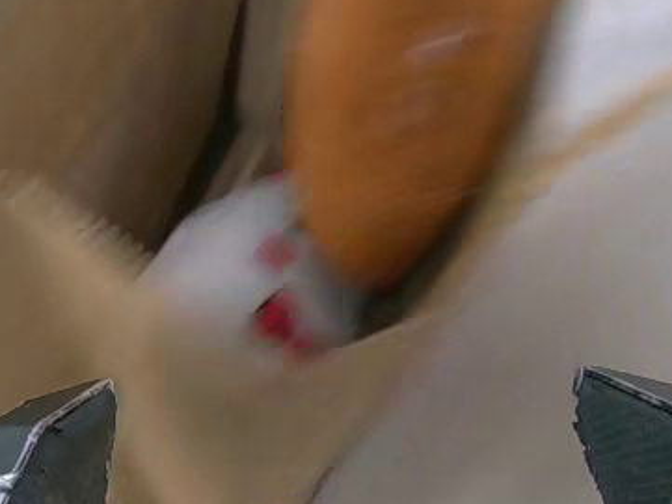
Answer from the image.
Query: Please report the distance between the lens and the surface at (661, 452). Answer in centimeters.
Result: 8.1
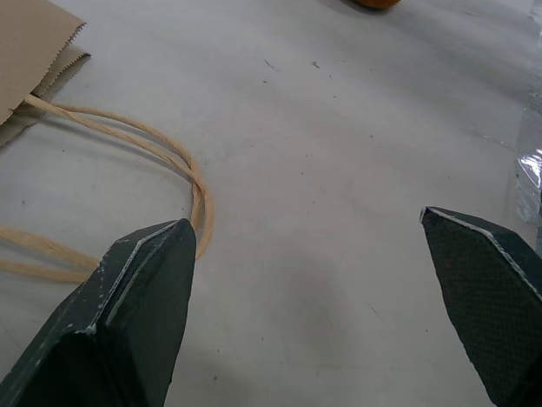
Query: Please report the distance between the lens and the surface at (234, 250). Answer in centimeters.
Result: 13.1
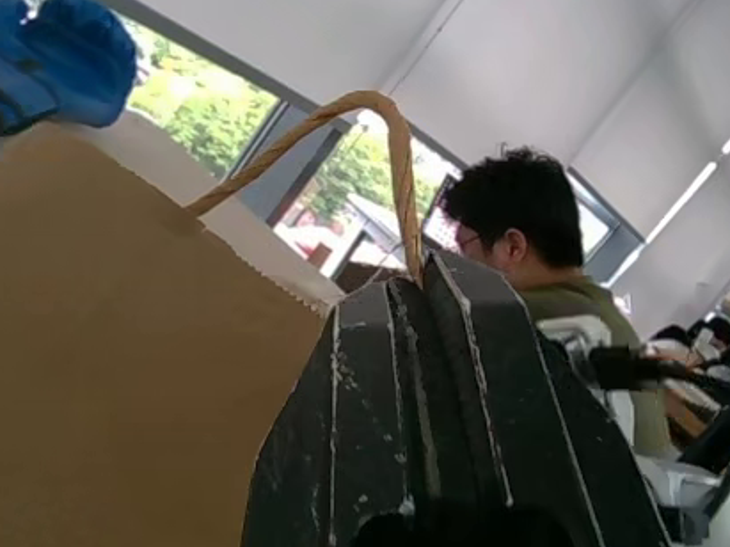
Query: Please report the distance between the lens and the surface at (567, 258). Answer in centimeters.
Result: 106.3
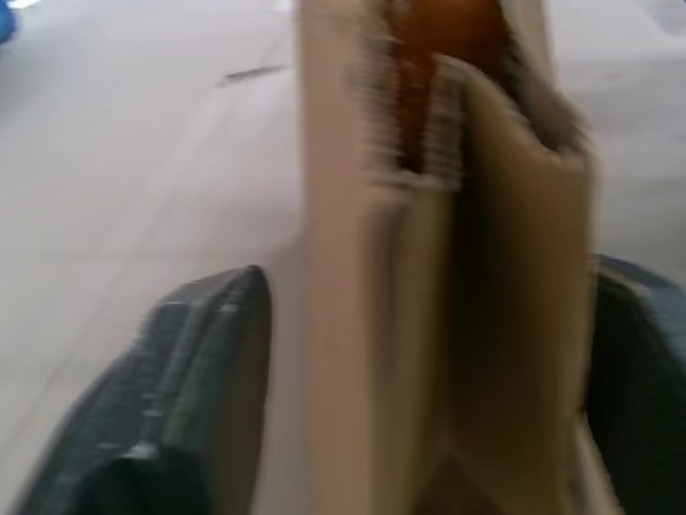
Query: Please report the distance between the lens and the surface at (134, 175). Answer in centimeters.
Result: 33.8
